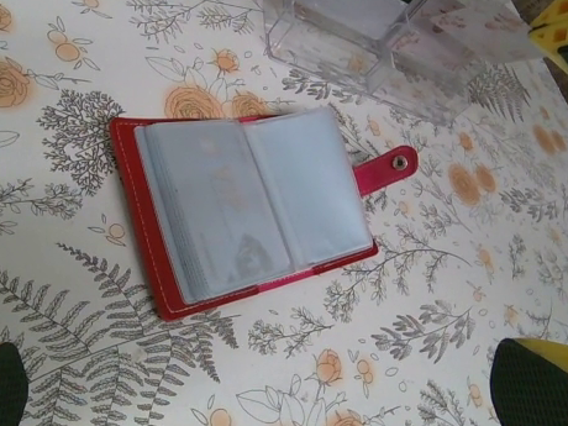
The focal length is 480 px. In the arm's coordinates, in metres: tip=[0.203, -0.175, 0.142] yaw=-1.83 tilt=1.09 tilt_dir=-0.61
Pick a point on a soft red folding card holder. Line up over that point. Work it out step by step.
Soft red folding card holder: pixel (379, 173)
Where the gripper would land: (76, 416)
Gap right in the image ≈ 0.172 m
Gap up in the image ≈ 0.156 m
Image right, in the arm's axes = (cos(yaw), sin(yaw)) = (cos(-1.83), sin(-1.83)) = (-0.256, -0.967)
Image up, in the arm's axes = (-sin(yaw), cos(yaw)) = (0.967, -0.256)
Move = gap right * image right + gap up * image up = 0.172 * (-0.256, -0.967) + 0.156 * (0.967, -0.256) = (0.107, -0.206) m
Target = tip + move = (0.203, -0.175) + (0.107, -0.206) = (0.310, -0.381) m
Length of the move = sqrt(0.107^2 + (-0.206)^2) = 0.232 m
Lined up to begin with (within 0.02 m)? 0.232 >= 0.02, so no
